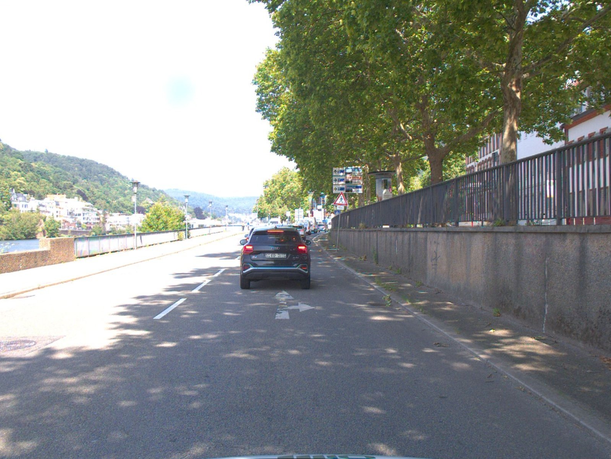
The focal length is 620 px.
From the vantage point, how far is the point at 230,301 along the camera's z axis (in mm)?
12640

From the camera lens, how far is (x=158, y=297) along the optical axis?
1349 centimetres

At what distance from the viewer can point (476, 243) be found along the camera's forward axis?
11.6m

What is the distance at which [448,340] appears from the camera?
8290 mm

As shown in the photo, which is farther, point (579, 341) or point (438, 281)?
point (438, 281)

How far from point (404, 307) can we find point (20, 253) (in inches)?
639

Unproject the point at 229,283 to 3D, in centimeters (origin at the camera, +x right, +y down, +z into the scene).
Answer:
(-203, 137, 1652)

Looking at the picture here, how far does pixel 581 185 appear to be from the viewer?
7892mm

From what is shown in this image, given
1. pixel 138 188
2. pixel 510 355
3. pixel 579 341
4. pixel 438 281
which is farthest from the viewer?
pixel 138 188

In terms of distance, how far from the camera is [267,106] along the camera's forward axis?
1644 inches

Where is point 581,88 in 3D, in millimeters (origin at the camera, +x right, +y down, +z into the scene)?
(12750, -6227, 28750)

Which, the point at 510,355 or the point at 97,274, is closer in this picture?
the point at 510,355

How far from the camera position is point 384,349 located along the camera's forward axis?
304 inches

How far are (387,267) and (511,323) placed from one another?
1149 centimetres

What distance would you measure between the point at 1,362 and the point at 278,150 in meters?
32.1

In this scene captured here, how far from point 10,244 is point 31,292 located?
9522mm

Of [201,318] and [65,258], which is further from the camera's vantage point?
[65,258]

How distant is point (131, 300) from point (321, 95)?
18179 mm

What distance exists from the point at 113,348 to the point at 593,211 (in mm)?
6176

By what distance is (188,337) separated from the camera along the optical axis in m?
8.46

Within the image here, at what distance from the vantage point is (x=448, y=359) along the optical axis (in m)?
7.17

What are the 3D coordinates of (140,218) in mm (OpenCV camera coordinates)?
(-14862, -910, 55268)

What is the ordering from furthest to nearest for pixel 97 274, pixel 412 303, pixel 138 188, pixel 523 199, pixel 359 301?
pixel 138 188
pixel 97 274
pixel 359 301
pixel 412 303
pixel 523 199
